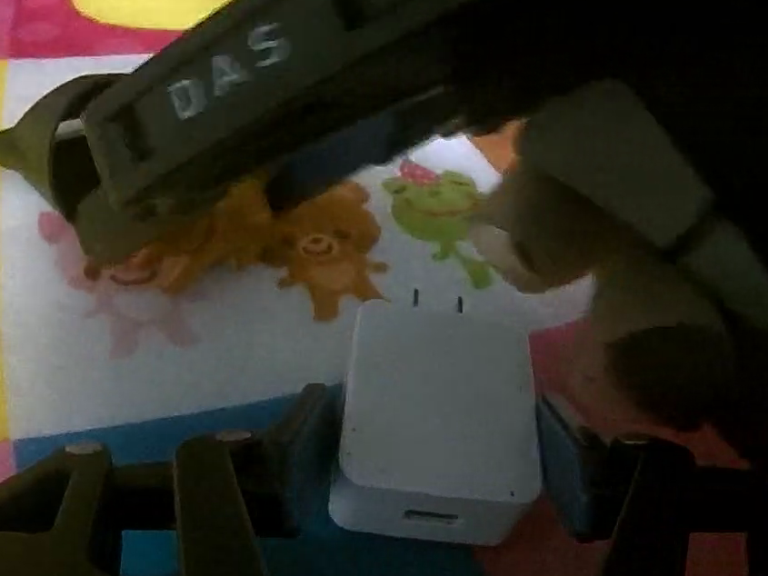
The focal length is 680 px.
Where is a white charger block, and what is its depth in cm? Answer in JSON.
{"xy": [441, 446], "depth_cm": 12.1}
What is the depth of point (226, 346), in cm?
17.4
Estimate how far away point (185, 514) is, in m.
0.076
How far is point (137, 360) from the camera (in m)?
0.162
